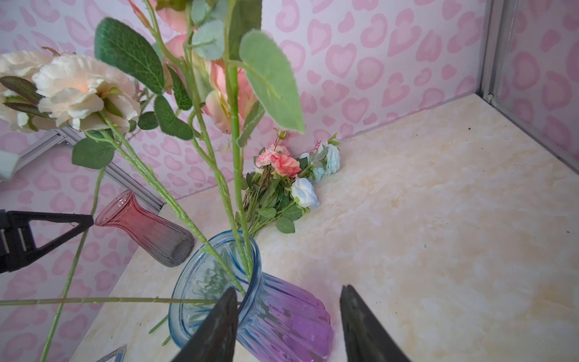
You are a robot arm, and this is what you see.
Sweeping your gaze up the frame from its lower edge, which would you notice first, the pink rose at (286,165) or the vase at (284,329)?
(a) the vase
(b) the pink rose
=> (a) the vase
With equal real widths, which would appear narrower in the image: the pink rose at (286,165) or the vase?
(a) the vase
(b) the pink rose
=> (b) the pink rose
If y coordinates were measured upward from the bottom edge of the photo, which of the pink rose at (286,165) or the vase would have the larger y?
(a) the pink rose
(b) the vase
=> (a) the pink rose
If the camera were focused on the vase, would switching to the pink rose at (286,165) mean focusing nearer?
(a) no
(b) yes
=> (a) no
